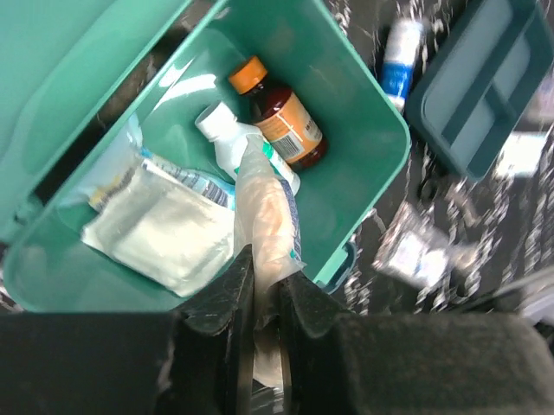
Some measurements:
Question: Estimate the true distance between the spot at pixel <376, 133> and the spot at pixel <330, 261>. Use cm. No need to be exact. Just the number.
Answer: 10

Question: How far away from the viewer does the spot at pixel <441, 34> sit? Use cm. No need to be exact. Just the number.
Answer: 38

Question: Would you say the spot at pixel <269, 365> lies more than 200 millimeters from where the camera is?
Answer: No

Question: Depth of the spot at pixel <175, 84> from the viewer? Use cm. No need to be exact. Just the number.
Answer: 27

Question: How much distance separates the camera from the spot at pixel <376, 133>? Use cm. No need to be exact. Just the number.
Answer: 25

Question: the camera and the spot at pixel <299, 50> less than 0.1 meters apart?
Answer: No

